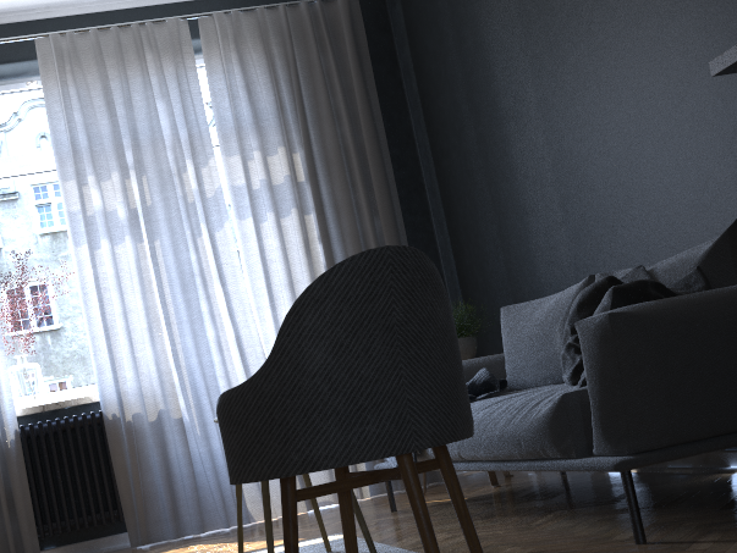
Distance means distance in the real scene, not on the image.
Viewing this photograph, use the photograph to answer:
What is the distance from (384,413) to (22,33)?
4.39 meters

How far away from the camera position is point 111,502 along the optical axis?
550cm

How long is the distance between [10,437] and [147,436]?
2.30ft

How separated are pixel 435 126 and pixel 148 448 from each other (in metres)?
2.36

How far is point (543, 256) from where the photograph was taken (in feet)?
16.7

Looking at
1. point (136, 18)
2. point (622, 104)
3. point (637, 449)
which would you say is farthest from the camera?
point (136, 18)

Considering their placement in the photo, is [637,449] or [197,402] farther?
[197,402]

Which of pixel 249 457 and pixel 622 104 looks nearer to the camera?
pixel 249 457

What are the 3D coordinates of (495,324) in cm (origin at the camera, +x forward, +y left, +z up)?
(574, -66, -25)

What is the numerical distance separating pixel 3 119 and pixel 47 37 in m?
0.58

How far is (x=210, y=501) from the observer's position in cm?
559

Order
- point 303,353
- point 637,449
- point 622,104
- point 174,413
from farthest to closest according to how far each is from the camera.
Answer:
1. point 174,413
2. point 622,104
3. point 637,449
4. point 303,353

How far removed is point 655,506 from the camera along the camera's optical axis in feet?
11.2

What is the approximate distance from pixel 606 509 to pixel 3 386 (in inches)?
128

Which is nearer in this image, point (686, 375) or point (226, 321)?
point (686, 375)

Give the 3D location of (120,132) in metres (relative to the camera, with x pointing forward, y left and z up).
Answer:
(5.78, 1.33, 0.77)

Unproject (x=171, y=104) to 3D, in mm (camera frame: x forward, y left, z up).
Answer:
(5887, 1066, 932)

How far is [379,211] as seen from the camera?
6.08m

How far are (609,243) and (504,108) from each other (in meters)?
1.05

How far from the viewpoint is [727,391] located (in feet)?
9.17

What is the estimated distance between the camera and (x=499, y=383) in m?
4.29

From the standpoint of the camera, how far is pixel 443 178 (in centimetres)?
613

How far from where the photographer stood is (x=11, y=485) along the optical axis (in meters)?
5.32
